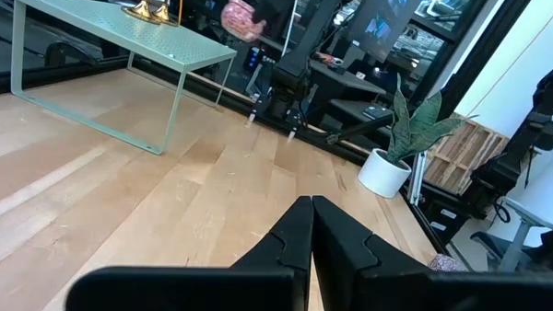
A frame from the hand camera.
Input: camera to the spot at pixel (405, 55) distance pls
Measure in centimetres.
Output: Roughly 157.1 cm from the viewpoint.
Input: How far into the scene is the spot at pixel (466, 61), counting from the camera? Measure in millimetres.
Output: Close to 717 mm.
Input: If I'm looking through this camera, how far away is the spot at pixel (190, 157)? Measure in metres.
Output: 0.459 m from the camera.
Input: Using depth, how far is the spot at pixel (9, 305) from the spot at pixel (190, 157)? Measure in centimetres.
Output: Best guess: 28.2 cm.
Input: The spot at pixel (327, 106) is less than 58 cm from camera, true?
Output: no
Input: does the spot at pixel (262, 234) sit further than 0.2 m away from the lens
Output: yes
